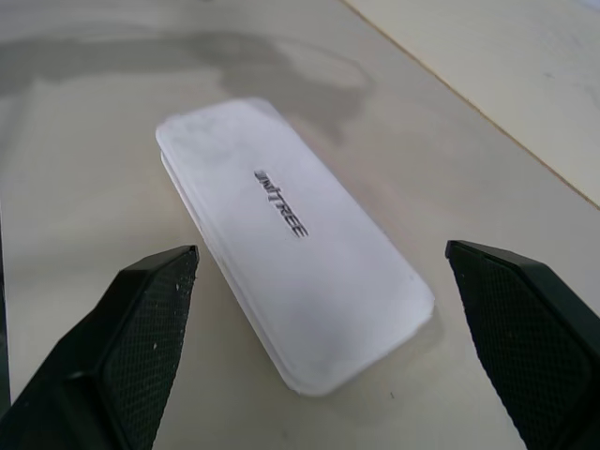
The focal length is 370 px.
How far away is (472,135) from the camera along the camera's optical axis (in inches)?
12.51

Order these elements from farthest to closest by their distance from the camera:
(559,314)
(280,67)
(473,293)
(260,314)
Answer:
(280,67) > (260,314) > (473,293) > (559,314)

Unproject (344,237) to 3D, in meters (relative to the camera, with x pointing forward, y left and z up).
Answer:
(0.194, -0.026, -0.007)

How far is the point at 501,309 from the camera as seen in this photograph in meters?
0.076

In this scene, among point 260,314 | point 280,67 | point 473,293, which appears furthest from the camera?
point 280,67

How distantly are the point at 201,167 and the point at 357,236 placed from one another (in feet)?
0.311

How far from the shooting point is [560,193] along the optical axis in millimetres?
290

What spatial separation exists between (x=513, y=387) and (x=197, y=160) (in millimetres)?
183

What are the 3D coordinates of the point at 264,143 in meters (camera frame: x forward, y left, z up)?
(0.226, 0.018, 0.050)

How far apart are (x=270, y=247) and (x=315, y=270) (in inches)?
0.98

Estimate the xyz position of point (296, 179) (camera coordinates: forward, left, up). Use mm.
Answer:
(213, -1, 26)

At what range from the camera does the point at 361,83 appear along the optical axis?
0.335m

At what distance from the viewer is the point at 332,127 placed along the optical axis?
11.11 inches

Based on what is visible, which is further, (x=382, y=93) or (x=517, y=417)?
(x=382, y=93)

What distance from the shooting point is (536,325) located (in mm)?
66

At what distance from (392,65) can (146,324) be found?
1.209 feet

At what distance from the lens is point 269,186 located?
0.206m

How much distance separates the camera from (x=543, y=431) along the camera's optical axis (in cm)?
6.4

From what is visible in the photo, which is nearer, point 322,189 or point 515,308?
point 515,308

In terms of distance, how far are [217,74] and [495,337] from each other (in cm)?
29.6

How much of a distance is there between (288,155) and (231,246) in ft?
0.242

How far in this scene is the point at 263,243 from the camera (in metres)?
0.183

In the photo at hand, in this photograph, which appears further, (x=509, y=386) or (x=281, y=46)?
(x=281, y=46)
